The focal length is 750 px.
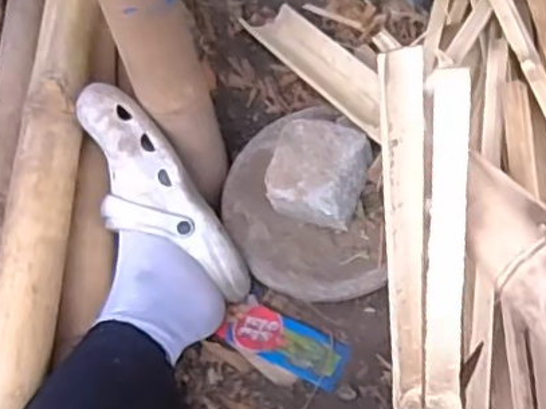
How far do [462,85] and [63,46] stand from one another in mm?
558

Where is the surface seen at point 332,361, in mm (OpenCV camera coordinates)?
(67, 174, 837)

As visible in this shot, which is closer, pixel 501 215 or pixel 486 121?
pixel 501 215

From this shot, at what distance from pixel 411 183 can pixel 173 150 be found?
0.363 m

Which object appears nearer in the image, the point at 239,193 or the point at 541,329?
the point at 541,329

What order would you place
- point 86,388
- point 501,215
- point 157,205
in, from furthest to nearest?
point 157,205 → point 86,388 → point 501,215

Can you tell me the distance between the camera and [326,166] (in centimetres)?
82.5

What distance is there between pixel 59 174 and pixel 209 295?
0.193 meters

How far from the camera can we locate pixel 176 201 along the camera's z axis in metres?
0.801

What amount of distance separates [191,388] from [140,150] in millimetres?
266

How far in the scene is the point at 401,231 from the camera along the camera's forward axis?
1.707ft

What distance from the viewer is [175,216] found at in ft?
2.621

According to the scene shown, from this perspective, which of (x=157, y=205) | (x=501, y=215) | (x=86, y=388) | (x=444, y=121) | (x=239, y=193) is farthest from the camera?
(x=239, y=193)

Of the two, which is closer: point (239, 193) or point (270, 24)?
point (239, 193)

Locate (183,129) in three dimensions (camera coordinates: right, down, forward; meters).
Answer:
(-0.092, -0.080, 0.811)

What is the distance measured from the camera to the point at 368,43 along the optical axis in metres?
0.991

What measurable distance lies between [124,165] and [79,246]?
105mm

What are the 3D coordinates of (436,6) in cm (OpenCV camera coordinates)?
(21.5, -26.3, 96.0)

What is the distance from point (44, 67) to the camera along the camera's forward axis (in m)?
0.849

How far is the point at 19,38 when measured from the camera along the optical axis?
932 millimetres

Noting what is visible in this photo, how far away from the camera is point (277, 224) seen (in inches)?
34.70

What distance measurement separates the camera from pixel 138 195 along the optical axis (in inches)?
31.23

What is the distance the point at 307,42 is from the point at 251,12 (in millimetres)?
136
